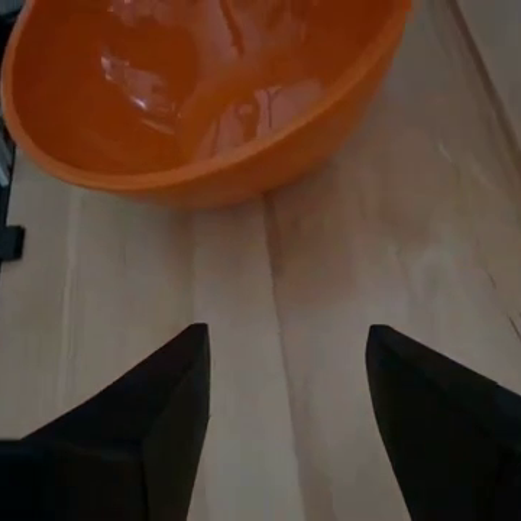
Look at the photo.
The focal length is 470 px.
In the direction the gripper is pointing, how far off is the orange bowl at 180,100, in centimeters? Roughly 23.9 cm
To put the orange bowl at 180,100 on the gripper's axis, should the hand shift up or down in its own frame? Up
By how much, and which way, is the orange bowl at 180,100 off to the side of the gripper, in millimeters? 55 mm to the left
